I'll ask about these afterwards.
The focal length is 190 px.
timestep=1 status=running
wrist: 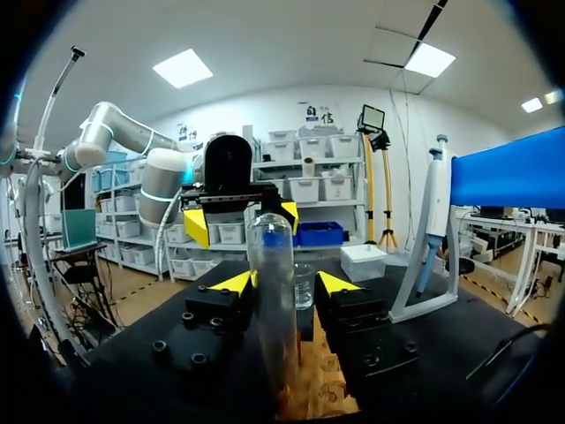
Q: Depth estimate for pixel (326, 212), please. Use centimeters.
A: 228
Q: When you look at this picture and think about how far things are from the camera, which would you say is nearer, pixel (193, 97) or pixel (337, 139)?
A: pixel (337, 139)
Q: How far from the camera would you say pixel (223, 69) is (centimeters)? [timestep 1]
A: 173
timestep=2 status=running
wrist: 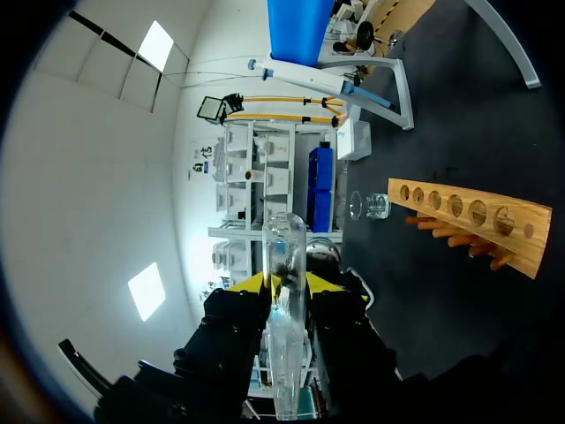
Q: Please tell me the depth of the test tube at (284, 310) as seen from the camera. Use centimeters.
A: 11
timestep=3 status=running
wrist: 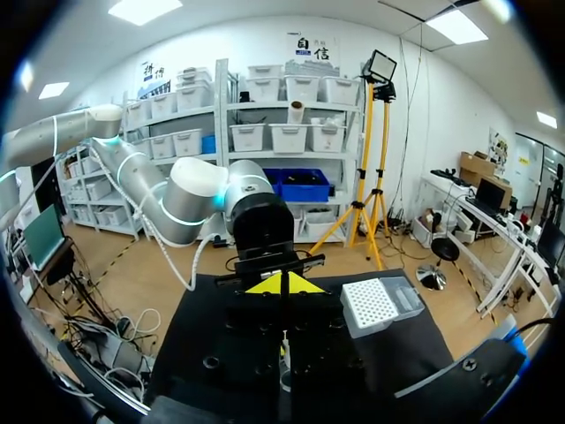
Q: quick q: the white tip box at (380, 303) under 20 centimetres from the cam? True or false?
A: False
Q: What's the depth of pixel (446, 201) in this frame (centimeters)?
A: 198
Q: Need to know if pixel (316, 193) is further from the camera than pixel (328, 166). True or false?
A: False
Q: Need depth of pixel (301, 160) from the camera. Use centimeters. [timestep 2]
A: 230
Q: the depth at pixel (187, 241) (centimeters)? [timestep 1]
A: 203
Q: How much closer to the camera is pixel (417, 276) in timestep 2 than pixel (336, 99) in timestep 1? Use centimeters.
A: 196
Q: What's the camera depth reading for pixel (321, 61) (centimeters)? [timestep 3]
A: 154
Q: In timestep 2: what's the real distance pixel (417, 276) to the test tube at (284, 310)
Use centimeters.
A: 29
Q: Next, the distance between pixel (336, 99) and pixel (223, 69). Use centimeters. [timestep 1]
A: 156
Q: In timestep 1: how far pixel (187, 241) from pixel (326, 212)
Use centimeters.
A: 176
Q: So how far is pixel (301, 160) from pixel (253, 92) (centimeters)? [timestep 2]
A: 116
